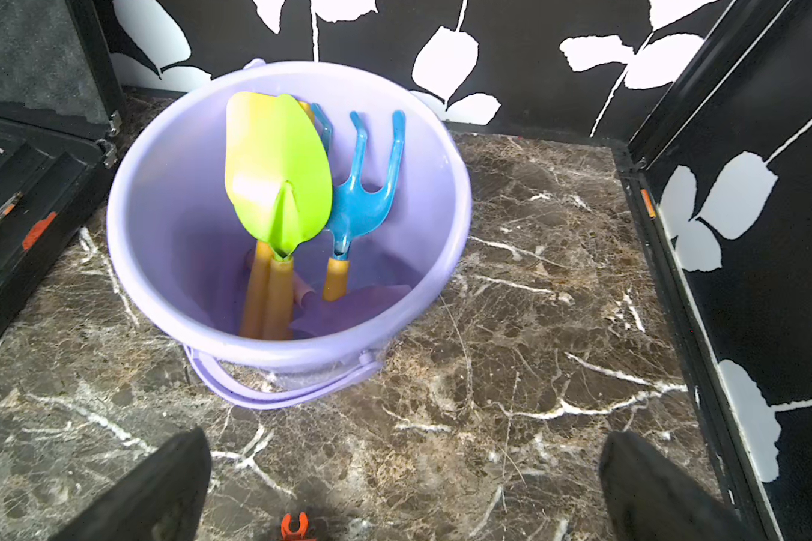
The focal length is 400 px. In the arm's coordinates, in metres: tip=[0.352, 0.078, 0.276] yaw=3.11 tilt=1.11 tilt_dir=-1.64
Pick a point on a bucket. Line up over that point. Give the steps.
Bucket: pixel (179, 238)
Going straight down, the gripper lands at: (377, 512)
Error right in the image ≈ -0.142 m
Error up in the image ≈ 0.136 m
Image right, in the arm's axes = (cos(yaw), sin(yaw)) = (cos(3.11), sin(3.11)) = (-1.000, 0.032)
Image up, in the arm's axes = (-sin(yaw), cos(yaw)) = (-0.032, -1.000)
Move = error right × image right + error up × image up = -0.142 × (-1.000, 0.032) + 0.136 × (-0.032, -1.000) = (0.138, -0.141) m
Goal = tip + move = (0.352, 0.078) + (0.138, -0.141) = (0.490, -0.063) m
Distance to move = √(0.138² + (-0.141)²) = 0.197 m
Lined up before the move (within 0.02 m)? 0.197 ≥ 0.02, so no
